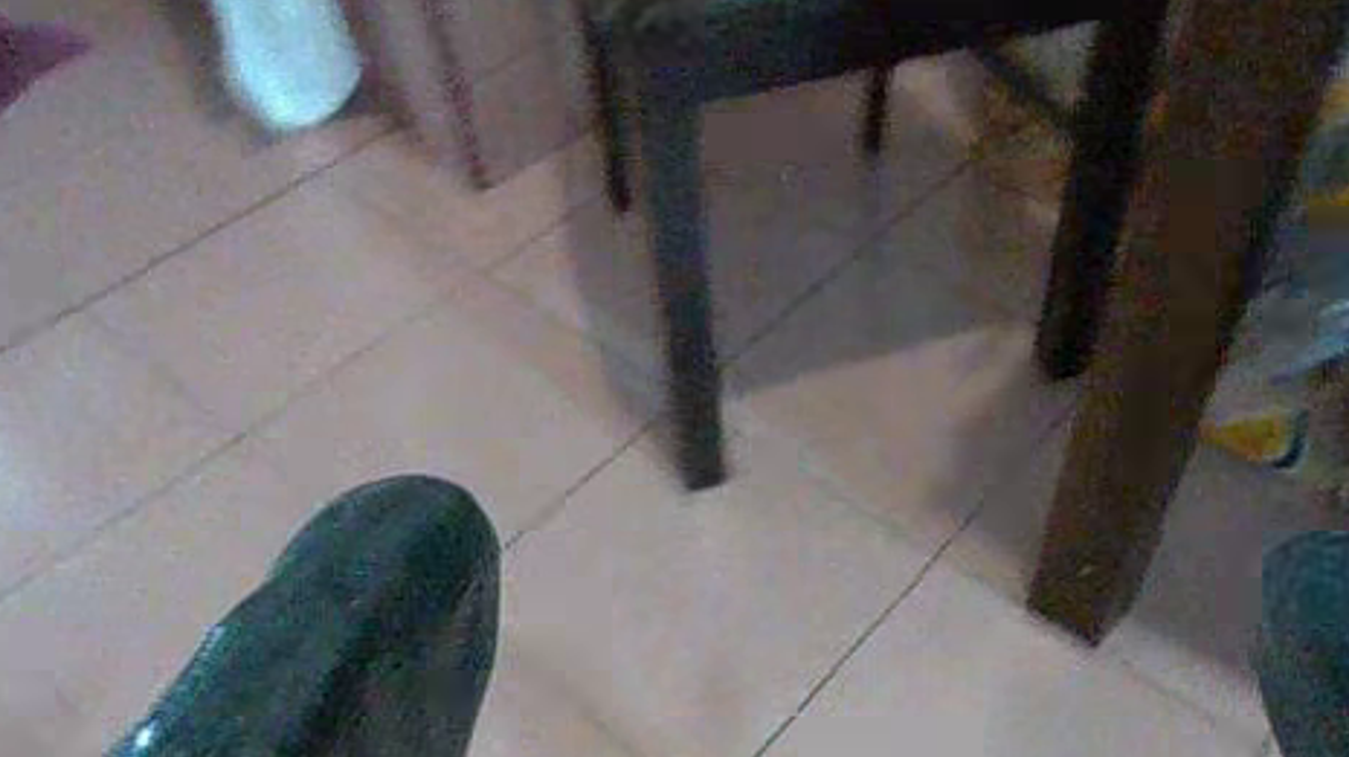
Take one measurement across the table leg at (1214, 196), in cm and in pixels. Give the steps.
Real span ≈ 6.8 cm
Edges: (1141, 169), (1272, 218)
Span in pixels = √((1272 − 1141)² + (218 − 169)²) = 140 px
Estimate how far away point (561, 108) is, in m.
1.227
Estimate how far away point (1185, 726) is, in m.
0.842
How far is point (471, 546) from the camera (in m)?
0.095
